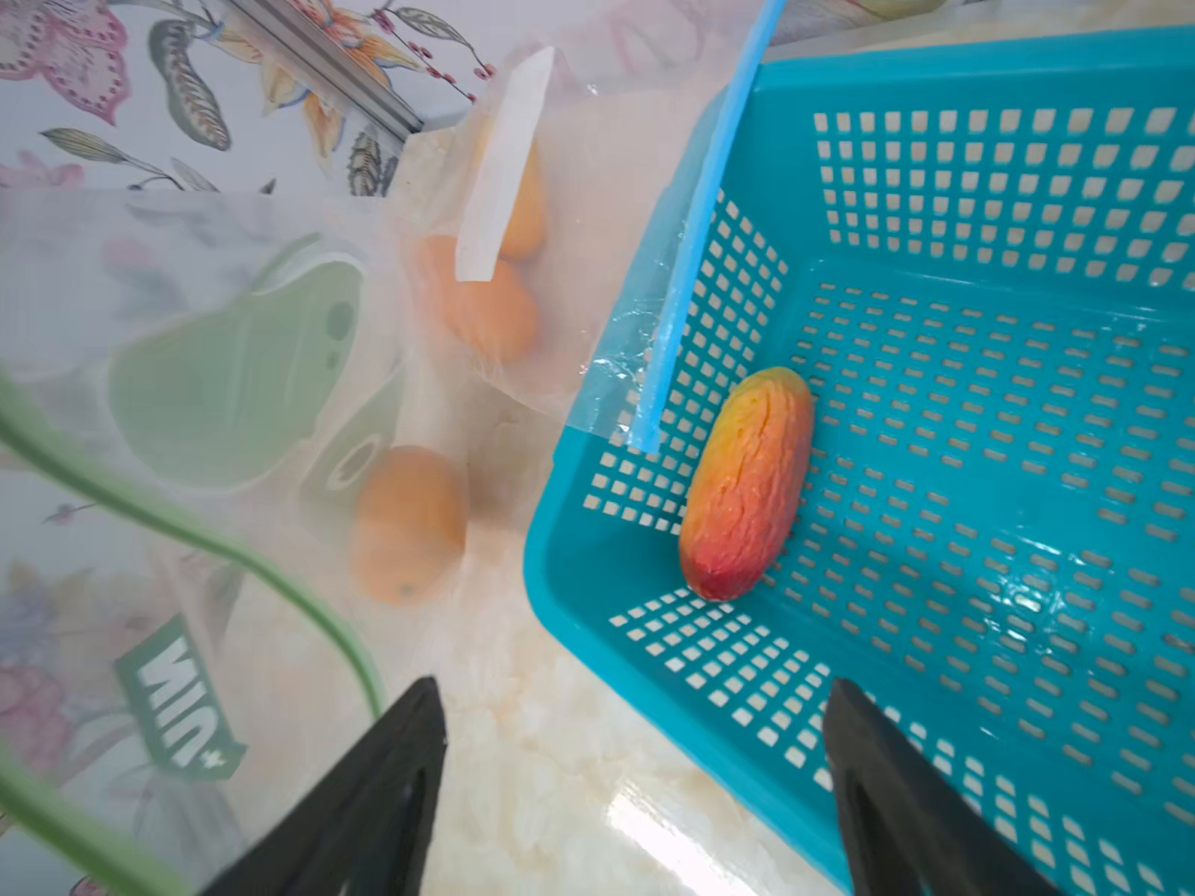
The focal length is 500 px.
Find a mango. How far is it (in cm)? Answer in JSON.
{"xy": [747, 486], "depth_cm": 24.6}
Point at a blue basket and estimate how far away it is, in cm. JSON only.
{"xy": [1067, 69], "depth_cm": 17.1}
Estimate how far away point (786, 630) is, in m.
0.26
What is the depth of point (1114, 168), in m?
0.19
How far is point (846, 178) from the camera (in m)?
0.25
